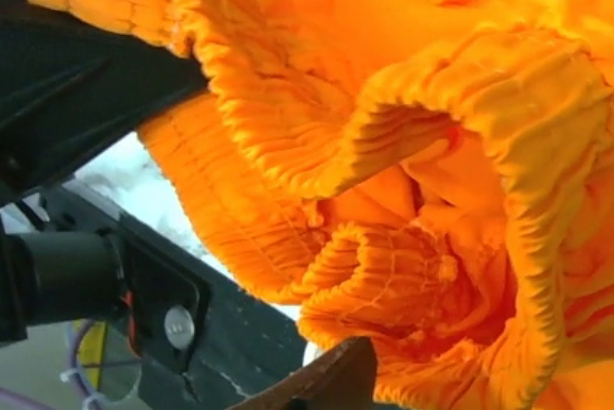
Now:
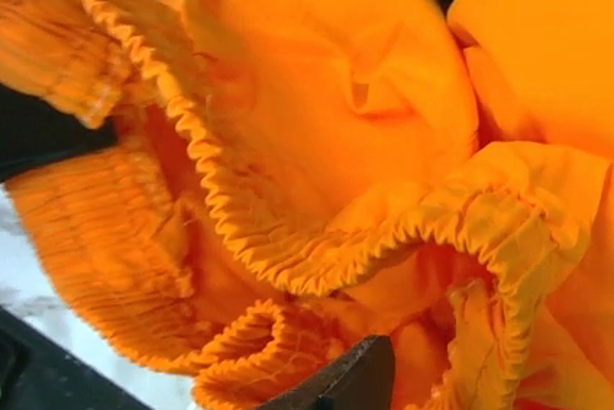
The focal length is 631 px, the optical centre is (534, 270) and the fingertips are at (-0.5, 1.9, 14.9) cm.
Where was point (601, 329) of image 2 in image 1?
out of view
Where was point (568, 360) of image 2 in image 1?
out of view
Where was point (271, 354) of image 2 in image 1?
[360, 280]
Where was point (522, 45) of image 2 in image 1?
out of view
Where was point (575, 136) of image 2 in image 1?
out of view
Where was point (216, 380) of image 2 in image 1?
[319, 310]
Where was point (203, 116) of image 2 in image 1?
[213, 15]
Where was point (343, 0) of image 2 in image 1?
out of view
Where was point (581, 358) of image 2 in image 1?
out of view
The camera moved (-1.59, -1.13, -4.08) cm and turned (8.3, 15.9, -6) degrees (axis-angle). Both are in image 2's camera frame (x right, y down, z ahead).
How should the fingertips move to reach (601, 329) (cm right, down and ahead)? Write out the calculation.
Match in image 1: out of view, so can't triangulate
Depth by eye ≈ 20.8 cm
Right of the camera = (x - centre x) × depth / focal length = (601 - 534) × 20.8 / 631 = 2.2 cm
Down from the camera = (y - centre y) × depth / focal length = (329 - 270) × 20.8 / 631 = 1.9 cm
From the fingertips = (right, down, depth) - fingertips = (2.2, 1.9, 20.8) - (-0.5, 1.9, 14.9) = (2.7, 0.0, 5.9) cm
Would closing now pinch that exact spot? no
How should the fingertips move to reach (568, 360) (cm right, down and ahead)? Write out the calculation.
Match in image 1: out of view, so can't triangulate
Depth by eye ≈ 21.0 cm
Right of the camera = (x - centre x) × depth / focal length = (568 - 534) × 21.0 / 631 = 1.1 cm
Down from the camera = (y - centre y) × depth / focal length = (360 - 270) × 21.0 / 631 = 3.0 cm
From the fingertips = (right, down, depth) - fingertips = (1.1, 3.0, 21.0) - (-0.5, 1.9, 14.9) = (1.6, 1.1, 6.1) cm
Would closing now pinch that exact spot? no
